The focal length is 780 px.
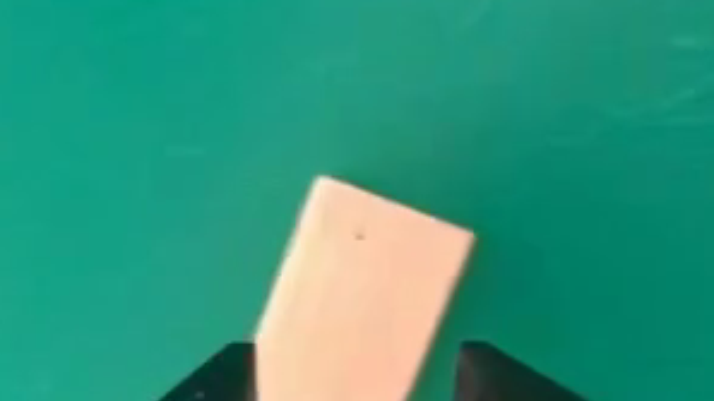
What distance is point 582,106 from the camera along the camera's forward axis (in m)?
0.144

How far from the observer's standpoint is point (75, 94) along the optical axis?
16.1cm

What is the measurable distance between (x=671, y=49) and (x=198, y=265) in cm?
9.6

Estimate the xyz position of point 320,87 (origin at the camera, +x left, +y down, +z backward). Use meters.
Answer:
(0.007, -0.022, -0.152)

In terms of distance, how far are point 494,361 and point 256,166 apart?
72 millimetres

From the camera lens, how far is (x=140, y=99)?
0.519 feet

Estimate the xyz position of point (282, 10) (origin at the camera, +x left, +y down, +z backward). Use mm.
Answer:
(15, -37, -153)

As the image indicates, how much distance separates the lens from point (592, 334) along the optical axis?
143 millimetres

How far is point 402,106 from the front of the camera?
14.9cm

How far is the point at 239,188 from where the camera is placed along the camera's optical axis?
0.155m

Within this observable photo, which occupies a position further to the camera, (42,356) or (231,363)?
(42,356)

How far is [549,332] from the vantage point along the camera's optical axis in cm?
14.5

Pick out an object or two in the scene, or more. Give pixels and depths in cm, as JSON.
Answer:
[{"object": "tan bar", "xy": [330, 380], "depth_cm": 14.2}]

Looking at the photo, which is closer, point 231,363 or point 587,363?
point 231,363

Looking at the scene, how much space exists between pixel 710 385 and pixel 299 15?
0.101 metres

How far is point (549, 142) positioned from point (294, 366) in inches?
2.44

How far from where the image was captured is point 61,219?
161 millimetres
